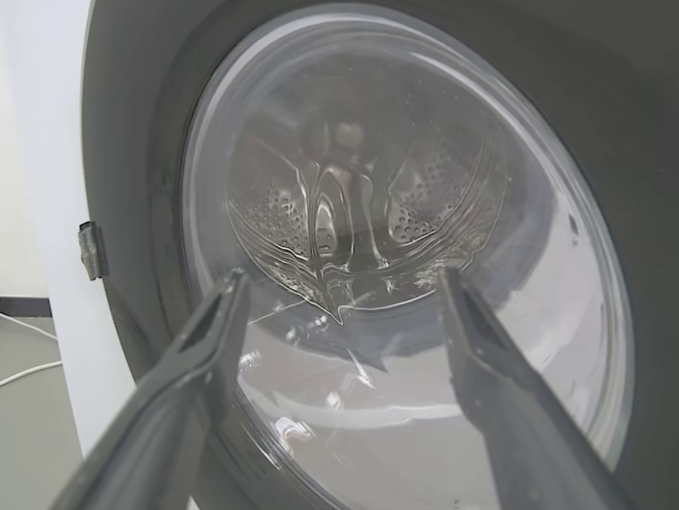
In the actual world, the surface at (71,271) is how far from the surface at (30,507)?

~0.471 m

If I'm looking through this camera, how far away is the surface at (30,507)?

~0.681 m

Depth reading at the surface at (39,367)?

~0.973 m

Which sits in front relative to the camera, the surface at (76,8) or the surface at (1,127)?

the surface at (76,8)

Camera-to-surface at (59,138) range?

~0.388 m

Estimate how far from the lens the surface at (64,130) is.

~0.385 m

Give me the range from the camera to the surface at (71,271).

~0.438 m

